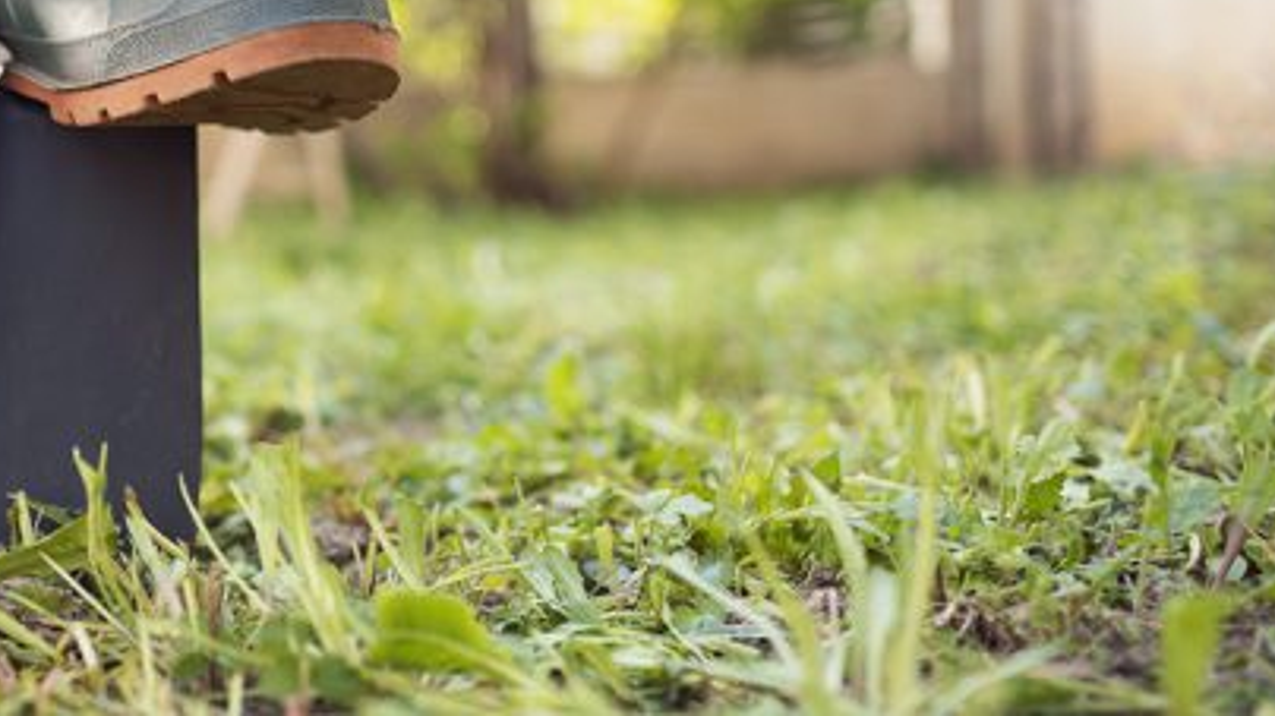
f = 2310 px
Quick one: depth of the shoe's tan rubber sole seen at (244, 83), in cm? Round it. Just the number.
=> 97
